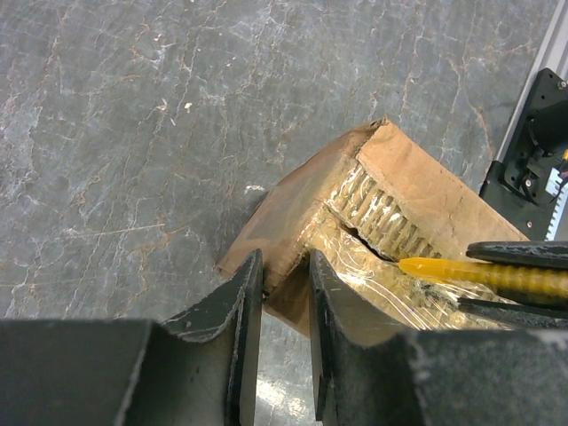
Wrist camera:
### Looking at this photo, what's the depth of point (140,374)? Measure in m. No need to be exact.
around 0.04 m

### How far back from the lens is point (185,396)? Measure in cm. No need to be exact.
around 5 cm

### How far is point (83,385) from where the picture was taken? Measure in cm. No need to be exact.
around 3 cm

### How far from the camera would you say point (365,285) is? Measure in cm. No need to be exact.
around 15 cm

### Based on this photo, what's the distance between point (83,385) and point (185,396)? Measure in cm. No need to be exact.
around 3 cm

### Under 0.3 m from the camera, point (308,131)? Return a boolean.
false

